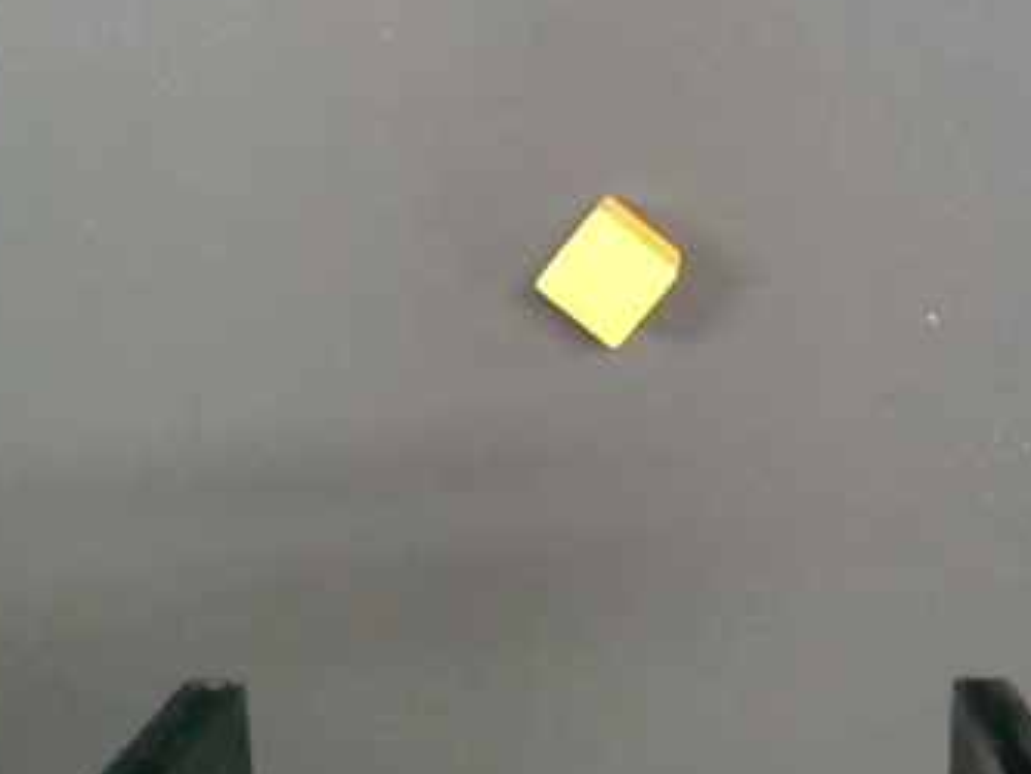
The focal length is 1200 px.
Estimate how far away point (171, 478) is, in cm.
65.6
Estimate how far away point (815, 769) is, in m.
0.670
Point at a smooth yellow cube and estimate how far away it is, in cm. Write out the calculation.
Location: (617, 264)
Opposite edges: (575, 317), (647, 228)
Apparent size = sqrt((647 - 575)^2 + (317 - 228)^2) = 114 px
Actual size ≈ 5.5 cm
Depth = focal length * actual size / apparent size = 1200 * 5.5 / 114 = 57.9 cm
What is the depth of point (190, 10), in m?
0.604
